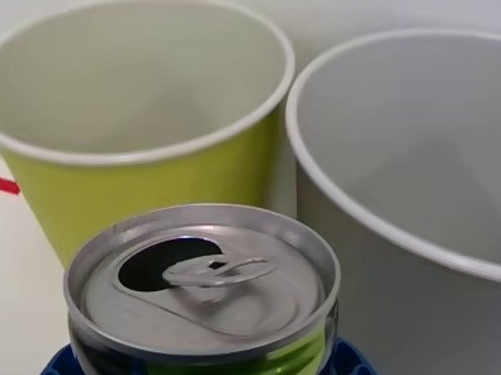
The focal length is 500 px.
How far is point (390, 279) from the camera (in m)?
0.227
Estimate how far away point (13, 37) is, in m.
0.349
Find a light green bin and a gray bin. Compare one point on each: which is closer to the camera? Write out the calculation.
Light green bin: pixel (133, 112), depth ≈ 44.2 cm
Gray bin: pixel (420, 186), depth ≈ 39.2 cm
Comparison: 39.2 < 44.2
Closer: gray bin
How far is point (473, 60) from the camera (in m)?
0.326
